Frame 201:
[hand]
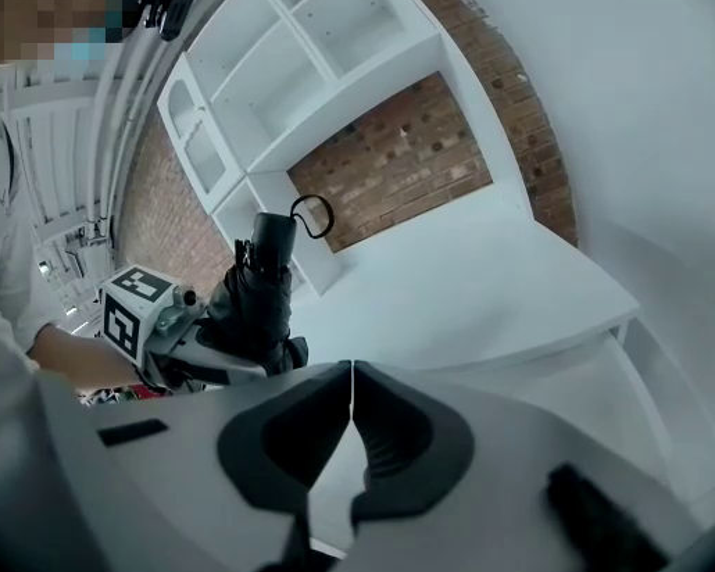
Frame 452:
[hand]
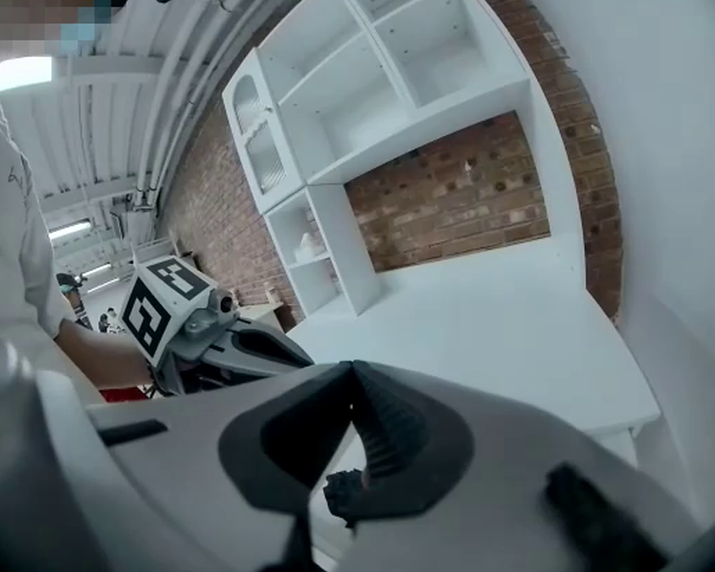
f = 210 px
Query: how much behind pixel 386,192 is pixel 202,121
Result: My estimate is 0.419m.
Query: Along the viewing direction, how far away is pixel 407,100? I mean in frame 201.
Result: About 0.592m.
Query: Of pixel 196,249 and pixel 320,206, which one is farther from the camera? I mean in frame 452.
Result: Pixel 196,249 is farther.
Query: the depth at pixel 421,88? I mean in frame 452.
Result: Roughly 0.521m from the viewpoint.
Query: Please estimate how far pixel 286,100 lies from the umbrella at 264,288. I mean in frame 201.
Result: I'd say 0.905m.
